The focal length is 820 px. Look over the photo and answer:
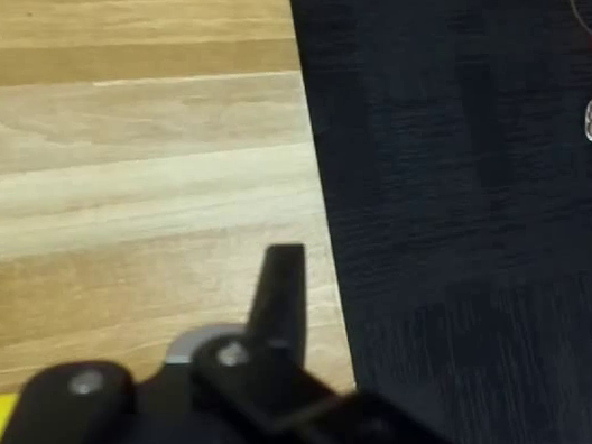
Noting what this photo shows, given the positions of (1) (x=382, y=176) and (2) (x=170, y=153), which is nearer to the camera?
(2) (x=170, y=153)

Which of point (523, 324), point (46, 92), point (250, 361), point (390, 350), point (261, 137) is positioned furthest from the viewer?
point (523, 324)

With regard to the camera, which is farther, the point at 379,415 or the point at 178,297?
the point at 178,297

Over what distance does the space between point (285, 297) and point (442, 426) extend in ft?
3.576

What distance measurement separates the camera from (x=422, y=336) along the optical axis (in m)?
1.173

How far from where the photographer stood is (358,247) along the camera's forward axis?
1.151 metres

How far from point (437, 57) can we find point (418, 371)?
47.0cm

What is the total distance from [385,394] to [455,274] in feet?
0.672

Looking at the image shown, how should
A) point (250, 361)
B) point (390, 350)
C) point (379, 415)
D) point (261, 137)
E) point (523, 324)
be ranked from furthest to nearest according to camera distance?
point (523, 324)
point (390, 350)
point (261, 137)
point (250, 361)
point (379, 415)

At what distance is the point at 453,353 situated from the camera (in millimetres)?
1188

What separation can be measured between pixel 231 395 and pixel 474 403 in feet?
3.743

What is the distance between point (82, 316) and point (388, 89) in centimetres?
97.3

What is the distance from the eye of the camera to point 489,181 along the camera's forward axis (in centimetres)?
124.4

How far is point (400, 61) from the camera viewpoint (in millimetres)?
1208

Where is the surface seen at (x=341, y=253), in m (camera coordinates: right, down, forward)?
(0.064, 0.044, 1.140)

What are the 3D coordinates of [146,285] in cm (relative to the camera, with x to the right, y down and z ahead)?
(-4.9, 2.1, 28.0)

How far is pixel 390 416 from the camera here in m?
0.095

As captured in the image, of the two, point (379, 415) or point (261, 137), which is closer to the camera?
point (379, 415)

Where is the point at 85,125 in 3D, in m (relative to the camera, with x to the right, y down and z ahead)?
(-0.069, -0.032, 0.280)

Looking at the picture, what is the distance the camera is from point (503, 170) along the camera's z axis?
4.117ft

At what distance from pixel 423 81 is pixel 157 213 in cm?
98.7

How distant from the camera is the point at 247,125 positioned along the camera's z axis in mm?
299

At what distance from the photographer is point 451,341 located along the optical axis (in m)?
1.188
